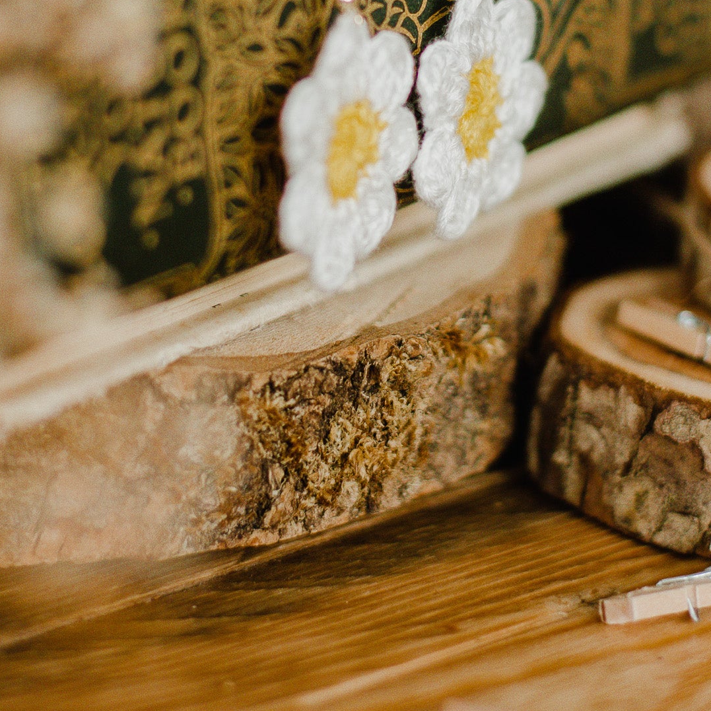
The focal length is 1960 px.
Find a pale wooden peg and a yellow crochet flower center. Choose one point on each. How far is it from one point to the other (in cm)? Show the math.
Pale wooden peg: at (690, 594), depth ~ 27.3 cm
Yellow crochet flower center: at (480, 110), depth ~ 28.9 cm
Difference in the image plane ~ 7.3 cm
Depth difference = 28.9 - 27.3 = 1.6 cm
Distance = sqrt(difference in the image plane**2 + depth difference**2) = sqrt(7.3**2 + 1.6**2) = 7.5 cm
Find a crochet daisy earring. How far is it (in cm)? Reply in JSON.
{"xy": [346, 135], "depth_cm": 26.5}
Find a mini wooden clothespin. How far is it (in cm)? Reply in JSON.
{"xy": [702, 338], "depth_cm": 29.6}
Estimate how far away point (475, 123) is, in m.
0.288
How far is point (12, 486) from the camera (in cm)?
27.5
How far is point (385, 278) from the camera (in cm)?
30.6
